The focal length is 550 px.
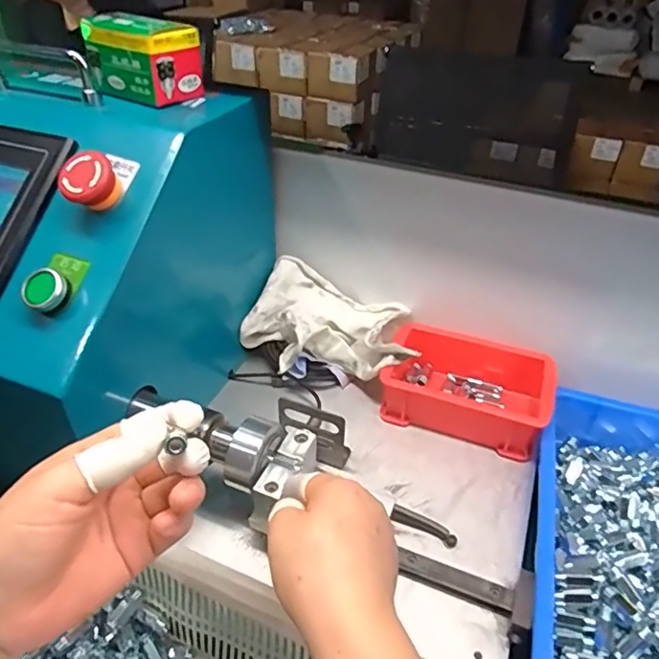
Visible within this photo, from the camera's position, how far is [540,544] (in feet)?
1.285

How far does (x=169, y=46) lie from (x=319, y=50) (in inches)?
71.07

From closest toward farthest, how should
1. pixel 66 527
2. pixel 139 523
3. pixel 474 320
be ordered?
1. pixel 66 527
2. pixel 139 523
3. pixel 474 320

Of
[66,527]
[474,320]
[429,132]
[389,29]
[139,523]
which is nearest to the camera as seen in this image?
[66,527]

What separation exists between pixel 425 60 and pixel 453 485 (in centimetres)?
211.2

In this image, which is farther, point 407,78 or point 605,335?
point 407,78

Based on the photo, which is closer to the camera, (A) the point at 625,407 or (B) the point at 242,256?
(A) the point at 625,407

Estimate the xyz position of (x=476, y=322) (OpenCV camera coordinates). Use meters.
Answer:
(0.150, -0.007, 0.559)

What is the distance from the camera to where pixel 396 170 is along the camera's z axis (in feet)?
1.650

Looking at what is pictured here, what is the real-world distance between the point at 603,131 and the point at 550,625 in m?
2.253

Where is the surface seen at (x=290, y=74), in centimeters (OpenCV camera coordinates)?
(-14.5, -95.2, 204.7)

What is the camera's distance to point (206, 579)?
33.6 centimetres

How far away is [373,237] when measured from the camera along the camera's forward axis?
1.795ft

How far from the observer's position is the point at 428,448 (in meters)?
0.497

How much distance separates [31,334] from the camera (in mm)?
373

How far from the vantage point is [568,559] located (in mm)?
388

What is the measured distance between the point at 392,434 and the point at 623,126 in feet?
7.391

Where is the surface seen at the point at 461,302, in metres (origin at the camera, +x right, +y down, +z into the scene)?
(0.134, -0.028, 0.557)

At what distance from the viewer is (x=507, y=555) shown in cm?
42.3

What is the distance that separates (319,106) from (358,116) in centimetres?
15.7

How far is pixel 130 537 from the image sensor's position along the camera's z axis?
11.05 inches

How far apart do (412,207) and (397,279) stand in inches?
3.15

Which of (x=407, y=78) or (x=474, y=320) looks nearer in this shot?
(x=474, y=320)
